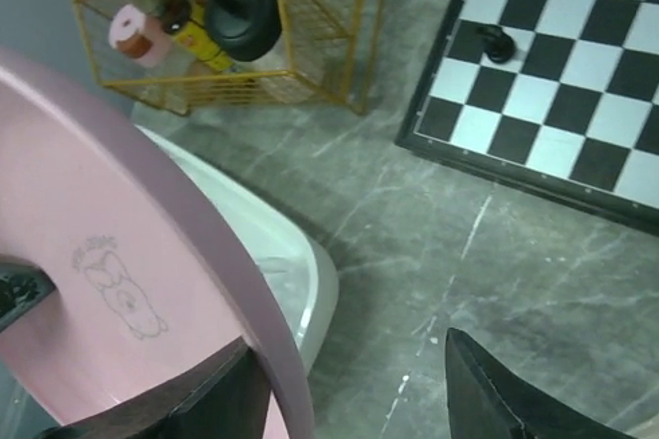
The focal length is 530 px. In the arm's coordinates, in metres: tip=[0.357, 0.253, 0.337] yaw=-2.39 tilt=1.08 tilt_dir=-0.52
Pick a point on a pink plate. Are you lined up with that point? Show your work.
Pink plate: pixel (53, 183)
Spot straight below the gripper: (563, 340)
Offset right in the image ≈ -0.107 m
Offset up in the image ≈ 0.053 m
Image right, in the arm's axes = (cos(yaw), sin(yaw)) = (cos(-2.39), sin(-2.39)) = (-0.731, -0.683)
Image up, in the arm's axes = (-sin(yaw), cos(yaw)) = (0.683, -0.731)
Move = offset right × image right + offset up × image up = -0.107 × (-0.731, -0.683) + 0.053 × (0.683, -0.731) = (0.114, 0.034) m
New position = tip + move = (0.357, 0.253) + (0.114, 0.034) = (0.471, 0.287) m
Length of the move = √(0.114² + 0.034²) = 0.119 m
Lined up (within 0.02 m)? 0.119 ≥ 0.02, so no
